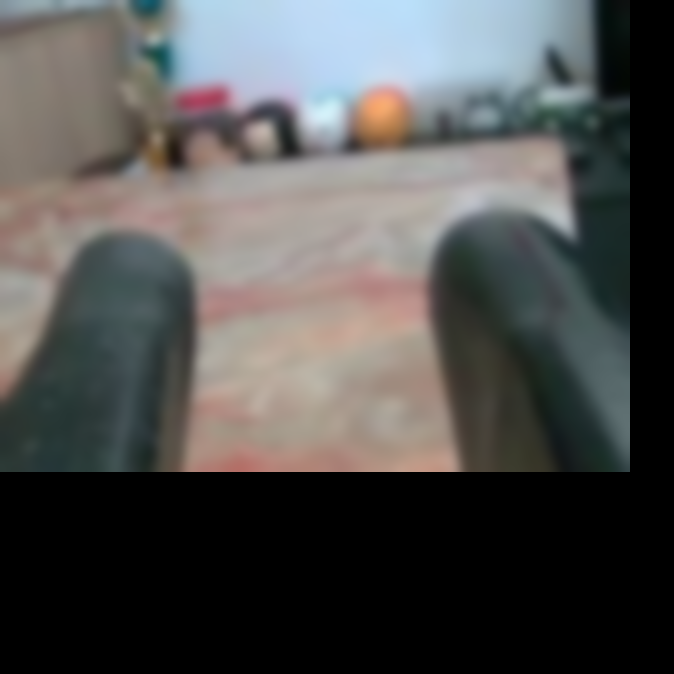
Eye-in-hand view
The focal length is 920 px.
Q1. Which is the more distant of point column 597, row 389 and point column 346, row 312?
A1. point column 346, row 312

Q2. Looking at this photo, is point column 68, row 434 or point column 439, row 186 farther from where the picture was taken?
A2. point column 439, row 186

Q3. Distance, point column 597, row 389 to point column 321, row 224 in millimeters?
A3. roughly 732 mm

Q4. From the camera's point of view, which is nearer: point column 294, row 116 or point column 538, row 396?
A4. point column 538, row 396

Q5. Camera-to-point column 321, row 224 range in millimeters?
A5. roughly 800 mm

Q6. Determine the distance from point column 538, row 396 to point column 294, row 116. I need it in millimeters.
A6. roughly 1663 mm

